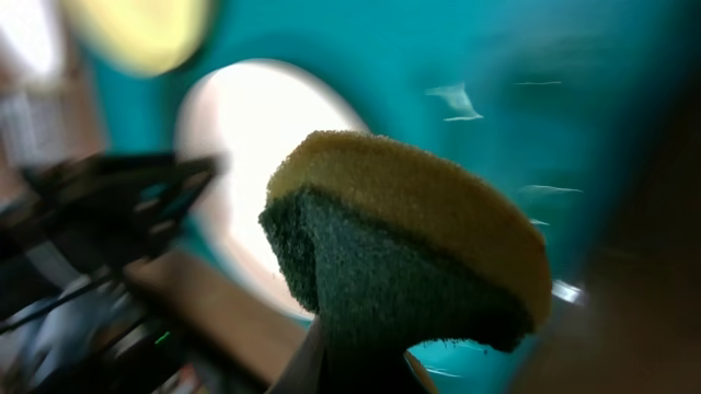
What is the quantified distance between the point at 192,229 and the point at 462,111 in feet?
0.954

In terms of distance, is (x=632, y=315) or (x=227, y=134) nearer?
(x=632, y=315)

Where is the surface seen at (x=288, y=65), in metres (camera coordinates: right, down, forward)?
(-0.035, -0.079, 0.214)

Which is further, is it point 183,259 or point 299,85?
point 183,259

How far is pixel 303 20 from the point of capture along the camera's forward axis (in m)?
0.197

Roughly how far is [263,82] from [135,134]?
19.5cm

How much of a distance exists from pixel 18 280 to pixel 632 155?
327 millimetres

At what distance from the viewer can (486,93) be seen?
0.159 m

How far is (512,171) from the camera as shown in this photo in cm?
16.5

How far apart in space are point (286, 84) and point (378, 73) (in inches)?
2.57

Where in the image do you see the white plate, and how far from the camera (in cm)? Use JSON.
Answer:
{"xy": [252, 142], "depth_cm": 25.7}

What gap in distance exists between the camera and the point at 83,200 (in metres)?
0.213

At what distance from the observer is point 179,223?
0.895 ft

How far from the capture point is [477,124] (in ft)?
0.545

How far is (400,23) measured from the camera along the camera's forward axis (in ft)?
0.555

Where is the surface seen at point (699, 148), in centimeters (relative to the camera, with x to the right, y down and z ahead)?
(12.6, -1.7, 12.6)

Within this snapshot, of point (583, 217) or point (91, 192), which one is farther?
point (91, 192)

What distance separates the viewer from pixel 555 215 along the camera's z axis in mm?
161
